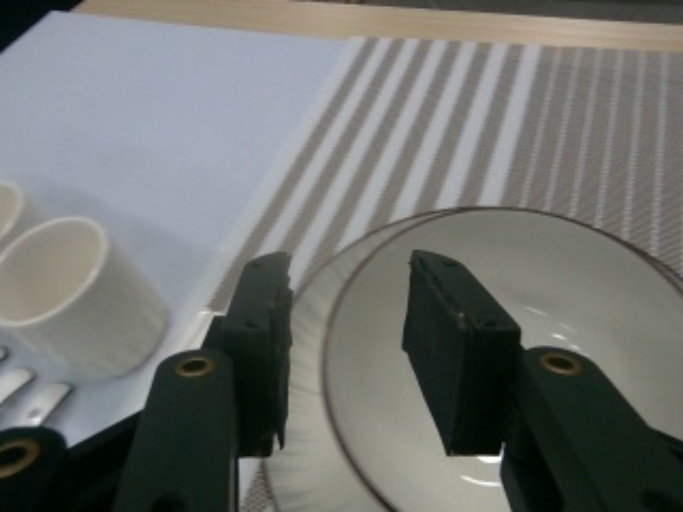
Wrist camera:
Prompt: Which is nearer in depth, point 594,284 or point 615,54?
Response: Point 594,284

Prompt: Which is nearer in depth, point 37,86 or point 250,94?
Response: Point 250,94

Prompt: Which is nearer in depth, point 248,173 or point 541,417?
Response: Point 541,417

